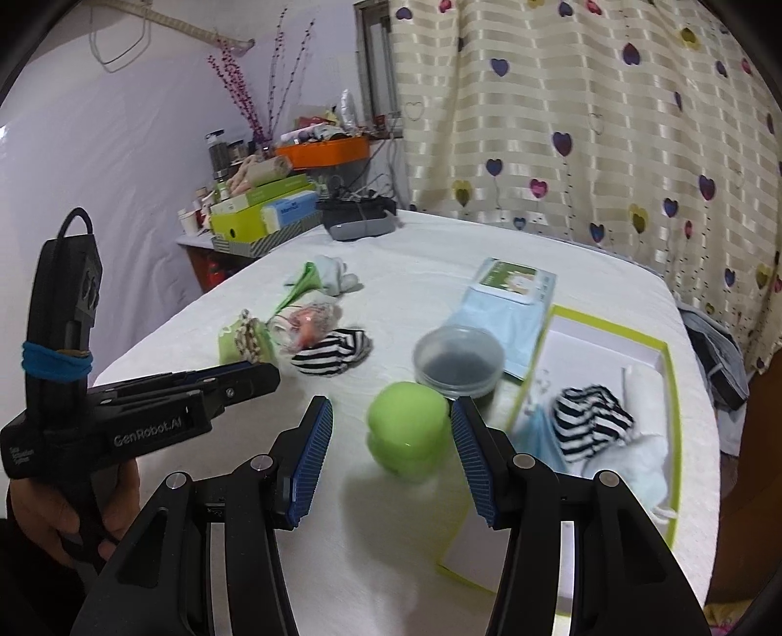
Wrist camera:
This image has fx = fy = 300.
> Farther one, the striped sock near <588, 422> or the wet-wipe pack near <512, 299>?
the wet-wipe pack
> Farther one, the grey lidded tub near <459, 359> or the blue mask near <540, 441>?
the grey lidded tub
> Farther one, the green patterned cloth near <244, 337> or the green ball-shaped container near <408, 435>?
the green patterned cloth
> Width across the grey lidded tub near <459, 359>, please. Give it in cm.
6.9 cm
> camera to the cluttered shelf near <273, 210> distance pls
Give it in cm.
62.0 cm
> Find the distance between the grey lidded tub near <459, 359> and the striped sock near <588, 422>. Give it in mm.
109 mm
